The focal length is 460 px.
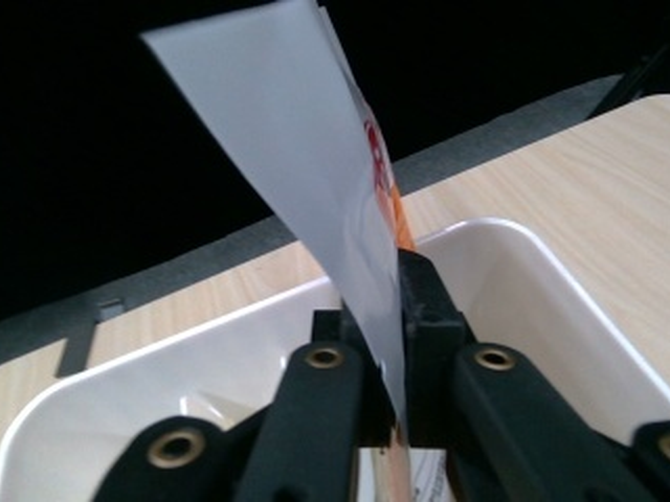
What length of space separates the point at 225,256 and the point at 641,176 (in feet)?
3.141

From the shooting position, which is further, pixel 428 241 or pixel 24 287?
pixel 24 287

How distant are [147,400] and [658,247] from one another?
305mm

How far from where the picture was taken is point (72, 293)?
1116 mm

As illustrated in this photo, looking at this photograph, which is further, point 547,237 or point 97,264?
point 97,264

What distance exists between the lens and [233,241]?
3.829 ft

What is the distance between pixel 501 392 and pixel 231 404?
0.201m

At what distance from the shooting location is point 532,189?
0.335m

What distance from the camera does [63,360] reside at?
330 mm

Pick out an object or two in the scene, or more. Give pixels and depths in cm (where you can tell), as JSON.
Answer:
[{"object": "tray", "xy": [524, 239], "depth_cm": 19.2}, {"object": "packet", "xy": [313, 176]}]

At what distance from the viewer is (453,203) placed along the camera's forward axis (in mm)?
344

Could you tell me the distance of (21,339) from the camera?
4.002 feet

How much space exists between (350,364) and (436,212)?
286 millimetres

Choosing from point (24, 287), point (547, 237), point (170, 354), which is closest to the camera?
point (170, 354)

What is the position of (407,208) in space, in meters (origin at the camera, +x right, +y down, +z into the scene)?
(0.056, -0.033, 0.352)

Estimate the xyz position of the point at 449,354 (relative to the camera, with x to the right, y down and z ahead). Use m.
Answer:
(0.019, 0.017, 0.075)

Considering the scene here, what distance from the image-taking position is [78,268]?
1073mm

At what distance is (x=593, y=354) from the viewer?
0.171 metres
